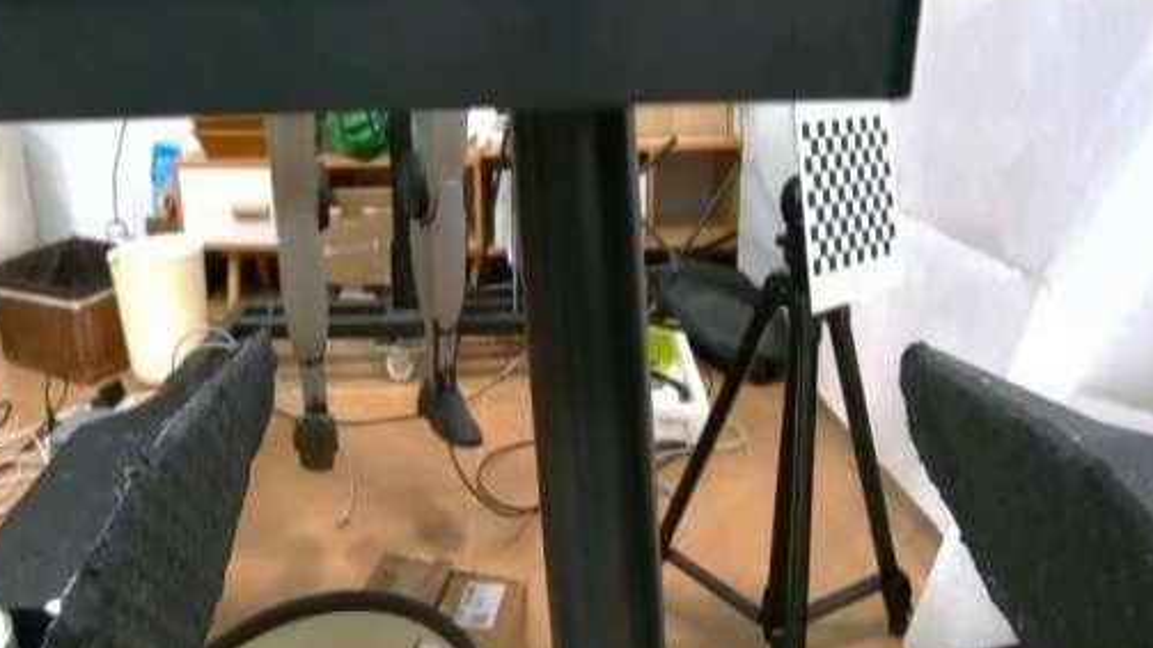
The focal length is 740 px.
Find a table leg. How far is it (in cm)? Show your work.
Location: (590, 486)
Edges: (540, 482), (652, 474)
Span in pixels = √((652 - 540)² + (482 - 474)²) = 112 px
True span ≈ 4.4 cm
Distance from the camera = focal length × true span / span in pixels = 740 × 4.4 / 112 = 29.1 cm
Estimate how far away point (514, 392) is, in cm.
192.1
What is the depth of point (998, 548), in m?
0.098
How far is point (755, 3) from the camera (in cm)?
18.2
